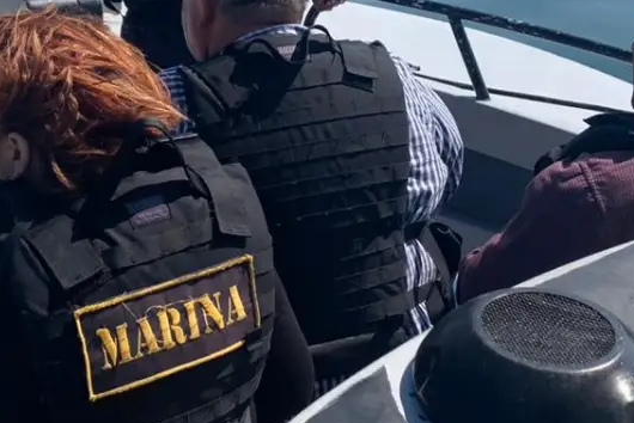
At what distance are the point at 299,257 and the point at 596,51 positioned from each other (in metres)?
1.36

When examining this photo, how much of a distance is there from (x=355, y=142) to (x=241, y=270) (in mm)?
673

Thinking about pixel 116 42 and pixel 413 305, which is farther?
pixel 413 305

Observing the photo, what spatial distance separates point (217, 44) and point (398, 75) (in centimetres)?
45

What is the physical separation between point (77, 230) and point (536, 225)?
954 mm

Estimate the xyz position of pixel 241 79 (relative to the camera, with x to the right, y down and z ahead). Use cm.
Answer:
(-16, -28, 225)

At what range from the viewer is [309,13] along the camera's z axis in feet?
11.9

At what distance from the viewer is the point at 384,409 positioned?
140cm

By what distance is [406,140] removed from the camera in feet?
7.66

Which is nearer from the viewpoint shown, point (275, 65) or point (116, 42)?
point (116, 42)

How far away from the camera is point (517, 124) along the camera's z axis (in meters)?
3.87

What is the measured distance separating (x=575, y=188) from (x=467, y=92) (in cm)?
194

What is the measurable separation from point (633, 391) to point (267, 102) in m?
1.14

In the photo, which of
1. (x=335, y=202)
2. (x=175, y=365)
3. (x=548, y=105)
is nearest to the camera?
(x=175, y=365)

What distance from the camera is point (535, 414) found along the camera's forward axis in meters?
1.25

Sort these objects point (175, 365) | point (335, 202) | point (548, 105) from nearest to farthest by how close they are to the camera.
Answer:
1. point (175, 365)
2. point (335, 202)
3. point (548, 105)

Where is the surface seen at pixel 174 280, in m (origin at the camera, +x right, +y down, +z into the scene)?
(-0.21, 0.10, 1.59)

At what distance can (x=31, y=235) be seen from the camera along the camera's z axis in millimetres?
1515

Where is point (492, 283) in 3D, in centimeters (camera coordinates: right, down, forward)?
(35, 14, 215)

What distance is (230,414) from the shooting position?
69.0 inches

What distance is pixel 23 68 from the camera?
5.30 ft

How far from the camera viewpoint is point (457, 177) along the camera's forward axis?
2.64 metres

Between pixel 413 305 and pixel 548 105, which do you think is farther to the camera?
pixel 548 105
